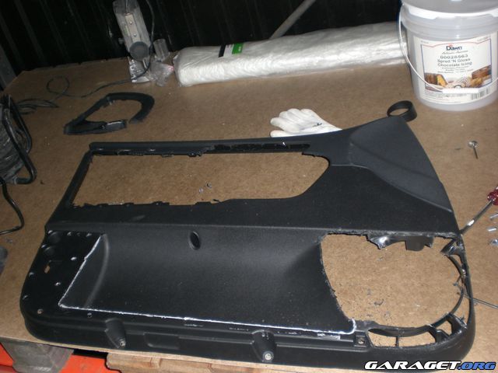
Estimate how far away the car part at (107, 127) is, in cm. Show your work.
Edges: (63, 128), (154, 98)
Actual size ~ 31.3 cm
Apparent size = sqrt((154 - 63)**2 + (128 - 98)**2) = 96 px
Focal length ~ 550 px
Depth = focal length * actual size / apparent size = 550 * 31.3 / 96 = 179.3 cm
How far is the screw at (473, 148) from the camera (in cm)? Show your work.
Edges: (474, 140), (475, 158)
Actual size ~ 4.1 cm
Apparent size = sqrt((475 - 474)**2 + (158 - 140)**2) = 18 px
Depth = focal length * actual size / apparent size = 550 * 4.1 / 18 = 125.3 cm
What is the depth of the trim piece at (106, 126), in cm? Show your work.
Edges: (63, 128), (154, 98)
Actual size ~ 31.2 cm
Apparent size = sqrt((154 - 63)**2 + (128 - 98)**2) = 96 px
Depth = focal length * actual size / apparent size = 550 * 31.2 / 96 = 178.8 cm
